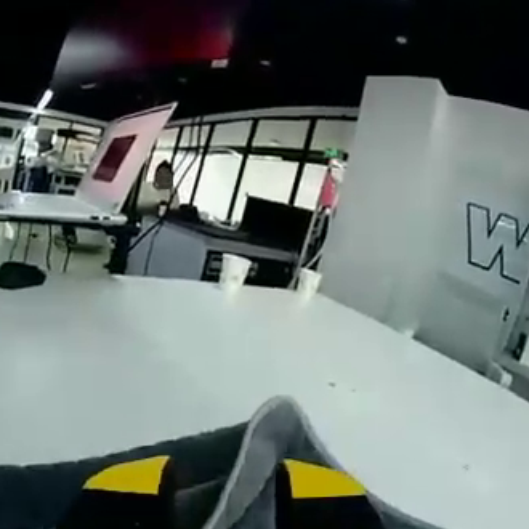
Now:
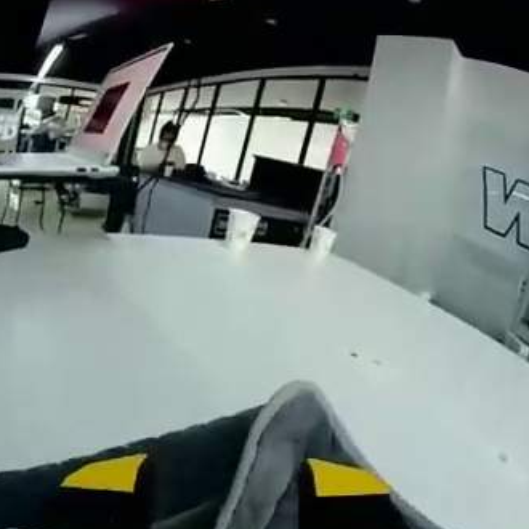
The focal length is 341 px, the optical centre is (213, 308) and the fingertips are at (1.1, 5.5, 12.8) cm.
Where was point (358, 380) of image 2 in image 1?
[337, 405]
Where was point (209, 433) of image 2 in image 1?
[214, 439]
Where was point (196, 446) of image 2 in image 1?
[204, 450]
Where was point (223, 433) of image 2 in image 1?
[224, 440]
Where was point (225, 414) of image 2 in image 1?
[226, 425]
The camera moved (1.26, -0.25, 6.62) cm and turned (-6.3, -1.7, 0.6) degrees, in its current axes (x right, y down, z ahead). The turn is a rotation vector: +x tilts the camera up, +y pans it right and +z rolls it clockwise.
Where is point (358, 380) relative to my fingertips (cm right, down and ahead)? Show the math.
Match in image 1: (337, 405)
Lens distortion: too large to triangulate
Depth ≈ 33.7 cm
Right of the camera ≈ 15.6 cm
Down from the camera ≈ 7.7 cm
From the fingertips = (right, down, depth) - fingertips = (15.6, 7.7, 33.7) - (1.1, 5.5, 12.8) = (14.5, 2.2, 20.9) cm
Between the fingers? no
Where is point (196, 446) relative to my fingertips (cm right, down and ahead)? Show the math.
Match in image 1: (204, 450)
Lens distortion: small
Without the rotation = (204, 450) rotated by (6.3, 1.7, -0.6) degrees = (216, 408)
Shift in y = 408 - 446 = -38 px
Pixels from centre = 408 - 308 = 100 px
Depth = (focal length · move down - pixels from centre · move ahead) / shift = (341 · (-0.25) - 100 · 6.62) / (-38) = (-85.25 - 662) / (-38) = -747.25 / (-38) = 19.7 cm
Right of the camera ≈ -1.0 cm
Down from the camera ≈ 8.5 cm
From the fingertips = (right, down, depth) - fingertips = (-1.0, 8.5, 19.7) - (1.1, 5.5, 12.8) = (-2.1, 3.0, 6.9) cm
Between the fingers? no
